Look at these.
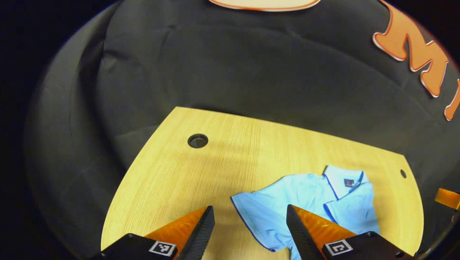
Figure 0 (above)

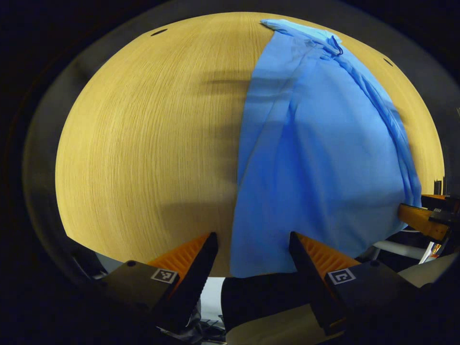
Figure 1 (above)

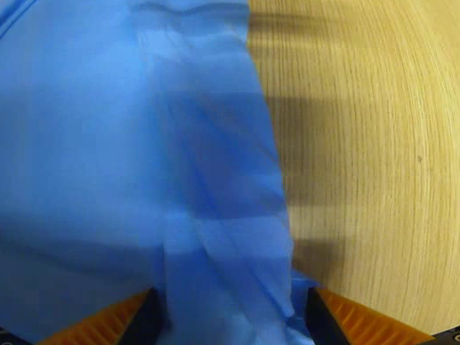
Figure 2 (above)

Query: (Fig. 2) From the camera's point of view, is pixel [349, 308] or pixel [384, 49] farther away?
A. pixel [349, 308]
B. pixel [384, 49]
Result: B
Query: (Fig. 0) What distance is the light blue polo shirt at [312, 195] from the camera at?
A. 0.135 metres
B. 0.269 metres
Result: B
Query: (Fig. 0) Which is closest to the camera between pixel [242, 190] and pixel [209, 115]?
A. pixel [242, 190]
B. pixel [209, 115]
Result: A
